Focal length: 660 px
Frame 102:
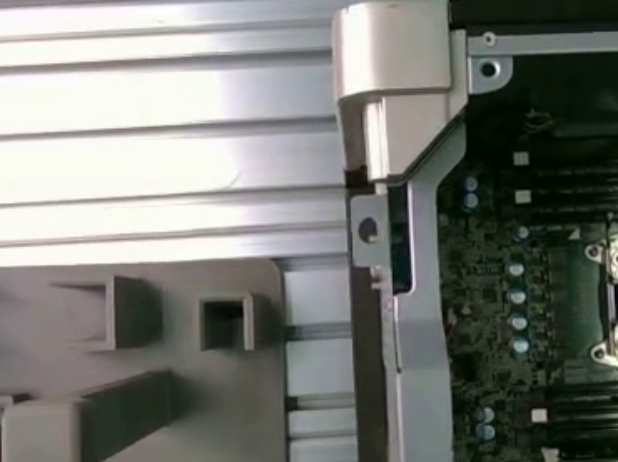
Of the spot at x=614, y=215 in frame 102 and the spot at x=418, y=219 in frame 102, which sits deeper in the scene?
spot at x=614, y=215 in frame 102
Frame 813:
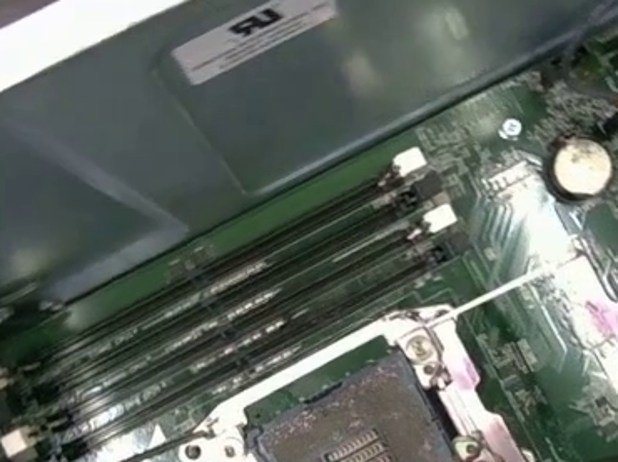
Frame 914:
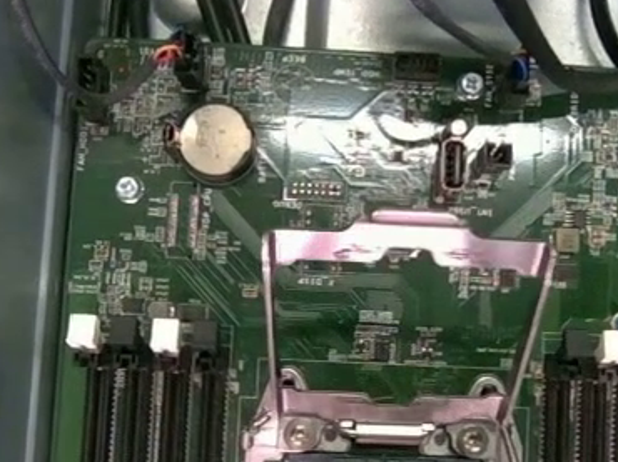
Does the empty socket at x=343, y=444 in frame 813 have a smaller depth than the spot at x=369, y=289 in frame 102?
yes
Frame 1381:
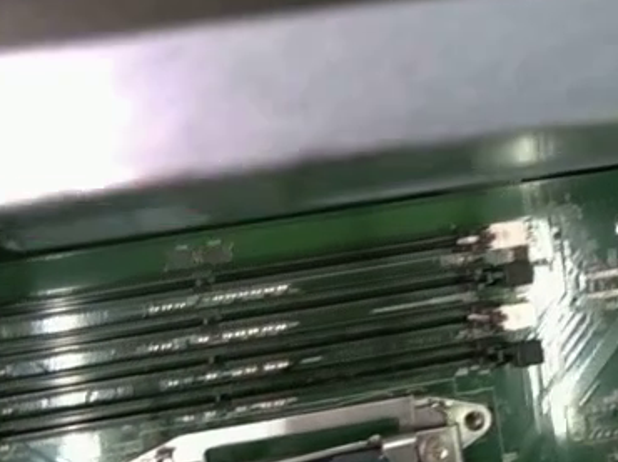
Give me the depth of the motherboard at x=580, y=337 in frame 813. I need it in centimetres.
21.7
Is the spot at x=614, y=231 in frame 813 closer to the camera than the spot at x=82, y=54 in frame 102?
yes
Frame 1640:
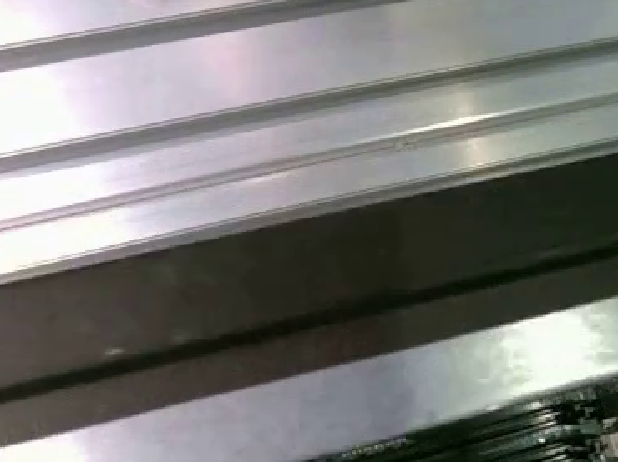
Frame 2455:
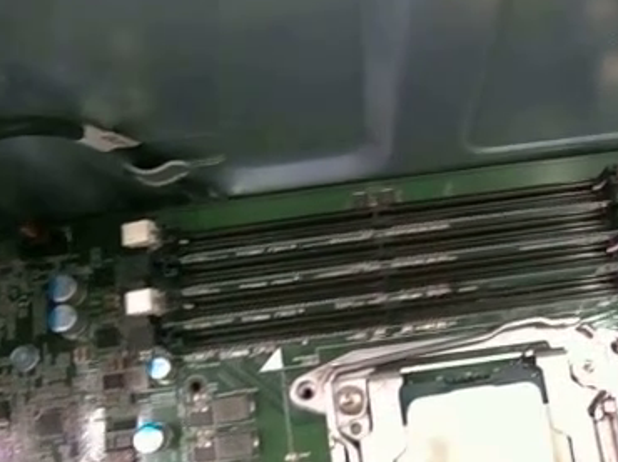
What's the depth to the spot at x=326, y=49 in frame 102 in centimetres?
39.5
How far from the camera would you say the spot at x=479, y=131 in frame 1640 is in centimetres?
24.6
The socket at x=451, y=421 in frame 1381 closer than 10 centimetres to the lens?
no
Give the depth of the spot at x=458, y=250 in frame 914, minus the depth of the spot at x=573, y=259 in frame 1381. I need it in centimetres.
-4.4
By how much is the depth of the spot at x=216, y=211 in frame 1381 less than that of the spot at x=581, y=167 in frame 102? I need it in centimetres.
19.6
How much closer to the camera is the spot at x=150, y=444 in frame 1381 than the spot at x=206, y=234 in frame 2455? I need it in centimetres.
3.1
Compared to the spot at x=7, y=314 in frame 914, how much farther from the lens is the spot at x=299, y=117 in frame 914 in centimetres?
2.9
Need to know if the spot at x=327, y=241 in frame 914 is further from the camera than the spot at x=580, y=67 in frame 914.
no
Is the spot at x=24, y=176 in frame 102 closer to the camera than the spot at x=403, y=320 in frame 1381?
no
